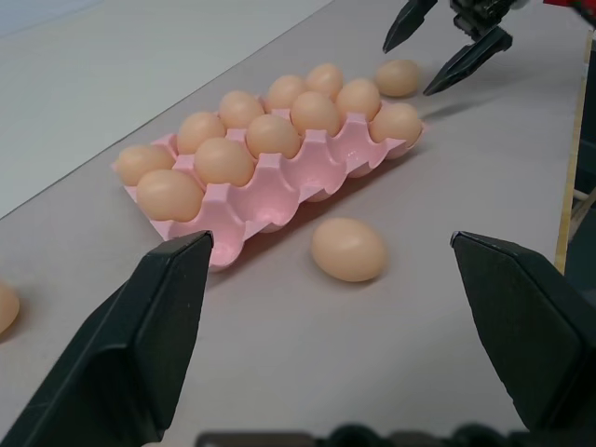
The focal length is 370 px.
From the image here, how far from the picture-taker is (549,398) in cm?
6.6

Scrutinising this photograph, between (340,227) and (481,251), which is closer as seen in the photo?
(481,251)

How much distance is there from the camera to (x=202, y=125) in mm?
281

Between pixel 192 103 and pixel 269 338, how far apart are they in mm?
283

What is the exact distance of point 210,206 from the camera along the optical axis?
0.803 ft

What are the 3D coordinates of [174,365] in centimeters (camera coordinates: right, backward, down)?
(-2.5, -7.3, 2.8)

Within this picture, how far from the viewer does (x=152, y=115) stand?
378 mm

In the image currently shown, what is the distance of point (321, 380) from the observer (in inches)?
7.55

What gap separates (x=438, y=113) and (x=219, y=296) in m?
0.28

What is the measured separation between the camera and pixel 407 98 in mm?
382

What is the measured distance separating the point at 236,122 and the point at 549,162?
0.27 metres

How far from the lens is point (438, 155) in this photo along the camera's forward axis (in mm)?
316

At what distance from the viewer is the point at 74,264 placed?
0.25 m

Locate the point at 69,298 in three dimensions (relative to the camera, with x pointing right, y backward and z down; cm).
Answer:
(-14.6, -23.3, 4.8)

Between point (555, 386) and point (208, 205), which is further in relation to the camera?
point (208, 205)

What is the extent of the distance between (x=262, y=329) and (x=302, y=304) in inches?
1.10

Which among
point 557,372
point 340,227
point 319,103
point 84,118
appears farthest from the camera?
point 84,118

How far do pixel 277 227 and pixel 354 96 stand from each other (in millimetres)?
146

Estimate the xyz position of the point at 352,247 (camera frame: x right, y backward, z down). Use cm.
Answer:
(3.2, -21.8, 1.4)

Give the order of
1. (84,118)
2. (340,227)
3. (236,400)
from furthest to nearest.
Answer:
(84,118) → (340,227) → (236,400)

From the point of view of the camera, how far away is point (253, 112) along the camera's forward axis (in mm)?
303

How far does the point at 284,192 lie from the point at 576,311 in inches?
8.32

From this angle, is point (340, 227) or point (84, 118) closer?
point (340, 227)
